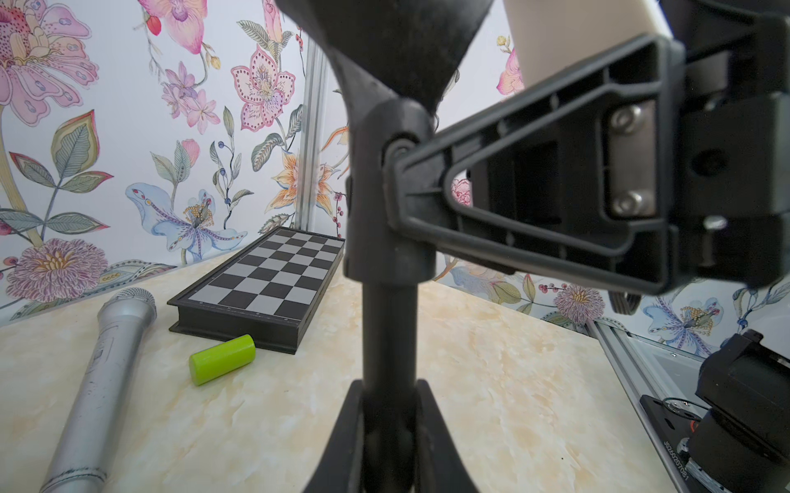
[request] If the robot picked up the microphone and set it down at the chessboard at (274, 282), would the object move farther from the camera or closer to the camera?
[reply] farther
[request] Is the glossy lime-green cylinder too broad to fit between fingers with a 2 cm opening?
[reply] Yep.
[request] Which way should someone move the chessboard at (274, 282) so it appears centred left-to-right in the photo, with the camera unchanged?
[reply] right
[request] In this photo, which way must the chessboard at (274, 282) travel vertically to reach the microphone: up or down?
[reply] down
[request] To reach the microphone, does the chessboard at (274, 282) need to go left or right, judging by the image?
[reply] left
